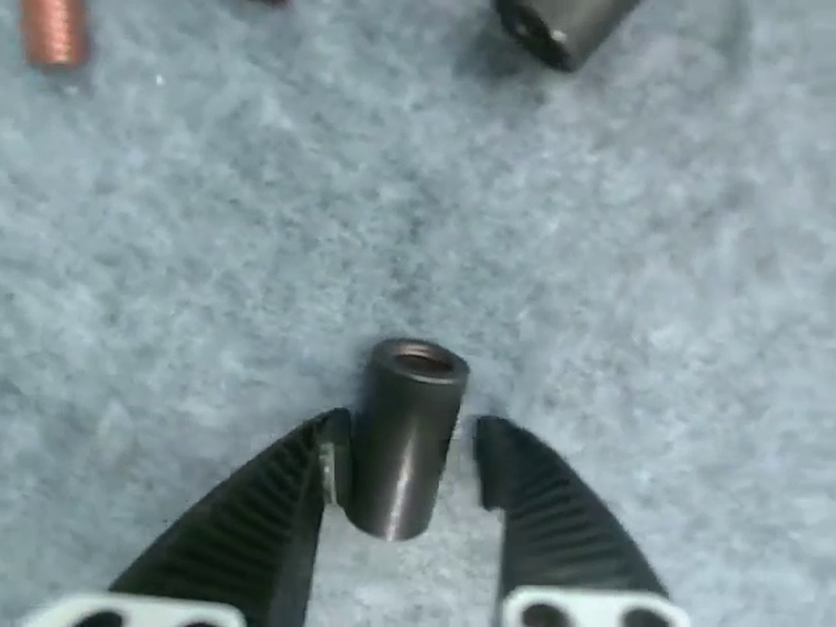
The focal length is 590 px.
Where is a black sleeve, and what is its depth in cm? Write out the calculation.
Position in the image: (404, 444)
Endpoints: (370, 533), (423, 341)
Size in the image = √((423 − 370)² + (533 − 341)²) = 199 px
Real size ≈ 3.8 cm
Distance = focal length × real size ÷ size in the image = 590 × 3.8 ÷ 199 = 11.3 cm
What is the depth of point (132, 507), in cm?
13.3
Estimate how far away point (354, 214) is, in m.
0.109
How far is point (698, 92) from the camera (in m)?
0.101
